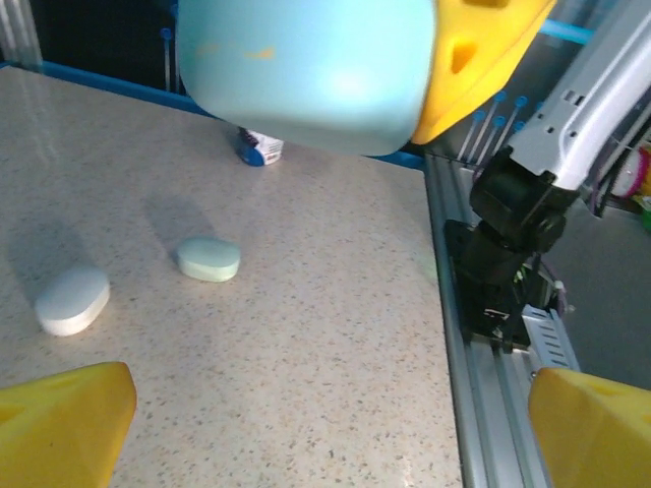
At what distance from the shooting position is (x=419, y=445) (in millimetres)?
297

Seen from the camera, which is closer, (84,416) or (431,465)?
(84,416)

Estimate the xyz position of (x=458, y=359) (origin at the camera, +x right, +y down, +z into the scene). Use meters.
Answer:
(0.124, 0.108, 0.367)

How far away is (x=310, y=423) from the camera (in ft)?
0.96

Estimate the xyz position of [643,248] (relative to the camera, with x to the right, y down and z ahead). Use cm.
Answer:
(49.6, 0.8, 61.1)

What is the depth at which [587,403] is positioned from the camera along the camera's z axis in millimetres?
73

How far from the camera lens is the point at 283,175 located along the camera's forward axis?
0.55 m

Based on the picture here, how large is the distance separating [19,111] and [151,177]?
0.776ft

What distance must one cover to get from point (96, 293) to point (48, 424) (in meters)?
0.28

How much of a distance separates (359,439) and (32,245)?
1.121 ft

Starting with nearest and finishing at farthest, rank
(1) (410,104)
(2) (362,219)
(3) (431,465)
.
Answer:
(1) (410,104)
(3) (431,465)
(2) (362,219)

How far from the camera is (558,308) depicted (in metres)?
0.46

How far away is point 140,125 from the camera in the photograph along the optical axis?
58.0 centimetres

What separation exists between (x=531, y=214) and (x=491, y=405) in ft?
0.56

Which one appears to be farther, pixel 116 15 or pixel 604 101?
pixel 116 15

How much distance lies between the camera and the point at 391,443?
0.29 m

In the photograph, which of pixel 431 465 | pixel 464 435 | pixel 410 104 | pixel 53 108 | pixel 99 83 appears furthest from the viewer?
pixel 99 83

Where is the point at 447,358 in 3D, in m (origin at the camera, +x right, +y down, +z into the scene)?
(0.113, 0.106, 0.365)

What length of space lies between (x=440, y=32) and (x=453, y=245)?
1.456ft

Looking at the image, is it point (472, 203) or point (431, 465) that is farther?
point (472, 203)

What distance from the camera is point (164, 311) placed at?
342 millimetres

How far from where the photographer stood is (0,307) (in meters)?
0.31

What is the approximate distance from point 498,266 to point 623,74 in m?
0.20
